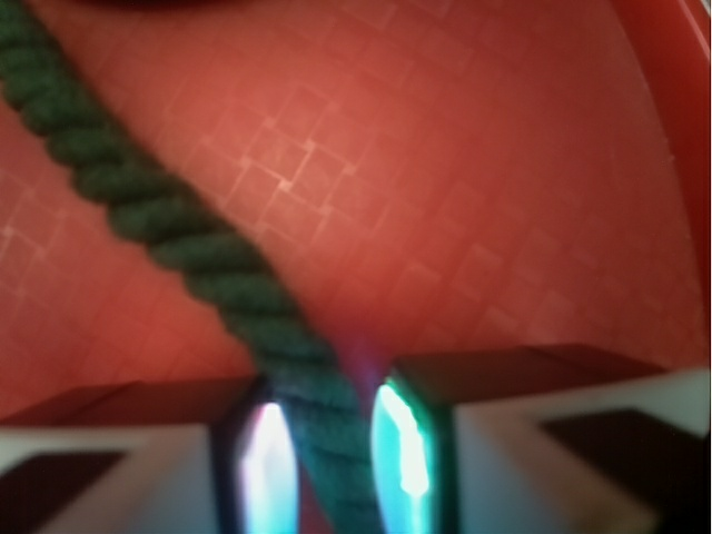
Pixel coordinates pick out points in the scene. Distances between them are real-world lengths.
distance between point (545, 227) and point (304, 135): 1.9 inches
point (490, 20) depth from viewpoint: 2.8 inches
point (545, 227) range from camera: 2.7 inches
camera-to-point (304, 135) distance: 2.7 inches
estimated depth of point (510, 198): 2.7 inches
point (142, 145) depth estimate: 2.6 inches
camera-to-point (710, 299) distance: 2.8 inches
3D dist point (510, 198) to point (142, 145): 2.7 inches
